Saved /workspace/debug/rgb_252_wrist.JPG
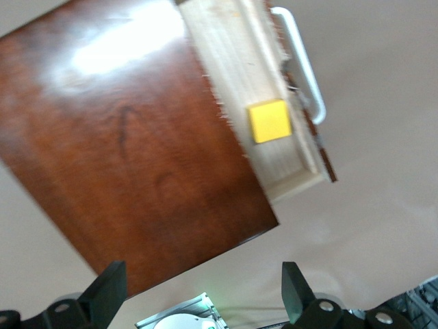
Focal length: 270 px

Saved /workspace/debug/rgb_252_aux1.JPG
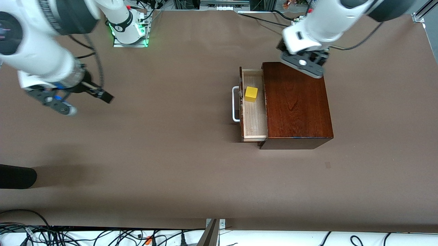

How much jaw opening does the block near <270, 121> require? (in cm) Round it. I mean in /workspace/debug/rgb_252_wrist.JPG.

Approximately 6 centimetres.

